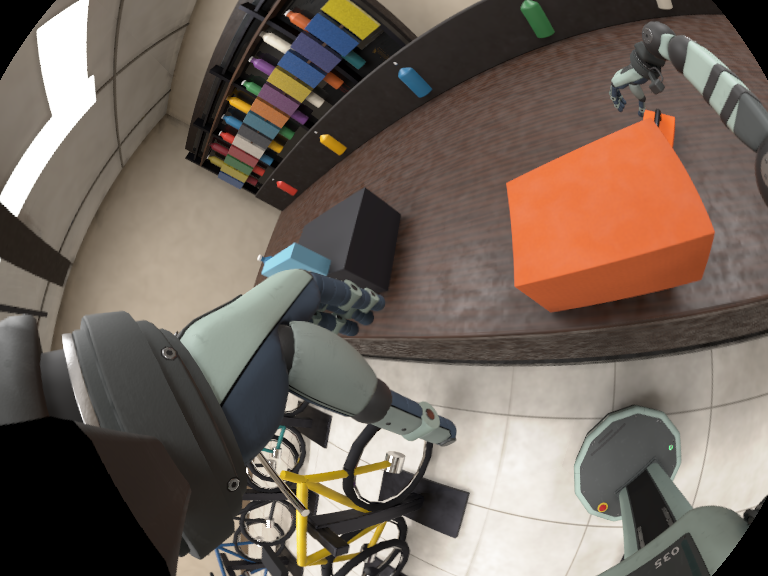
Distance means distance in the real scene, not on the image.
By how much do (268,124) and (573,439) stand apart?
3553mm

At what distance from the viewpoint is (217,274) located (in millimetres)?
3380

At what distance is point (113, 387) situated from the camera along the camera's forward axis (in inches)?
0.93

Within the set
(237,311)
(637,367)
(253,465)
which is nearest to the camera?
(237,311)

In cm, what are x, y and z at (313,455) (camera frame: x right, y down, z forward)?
(-73.4, 174.4, 229.0)

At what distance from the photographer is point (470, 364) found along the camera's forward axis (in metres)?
1.434

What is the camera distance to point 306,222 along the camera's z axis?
1672 millimetres

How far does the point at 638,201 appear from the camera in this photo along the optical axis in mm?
219

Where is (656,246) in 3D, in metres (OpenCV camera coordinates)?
(0.329, -0.050, 0.192)

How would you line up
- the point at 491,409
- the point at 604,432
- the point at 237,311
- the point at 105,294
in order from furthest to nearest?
the point at 105,294 → the point at 491,409 → the point at 604,432 → the point at 237,311

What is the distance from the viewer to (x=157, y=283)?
270.0cm

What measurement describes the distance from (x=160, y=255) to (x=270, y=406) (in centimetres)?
415.8

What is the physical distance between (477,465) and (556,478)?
488 millimetres

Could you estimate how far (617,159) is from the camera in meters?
0.250

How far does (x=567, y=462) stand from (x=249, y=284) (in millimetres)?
4257

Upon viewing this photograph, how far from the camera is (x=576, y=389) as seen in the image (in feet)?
3.412

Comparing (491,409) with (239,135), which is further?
(239,135)

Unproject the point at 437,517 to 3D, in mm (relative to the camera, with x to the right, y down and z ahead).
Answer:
(341, 1462, 1203)

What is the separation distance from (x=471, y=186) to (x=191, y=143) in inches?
154.66

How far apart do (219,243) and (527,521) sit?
4.605 metres

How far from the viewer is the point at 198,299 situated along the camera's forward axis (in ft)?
10.268

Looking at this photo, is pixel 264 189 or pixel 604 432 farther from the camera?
pixel 264 189
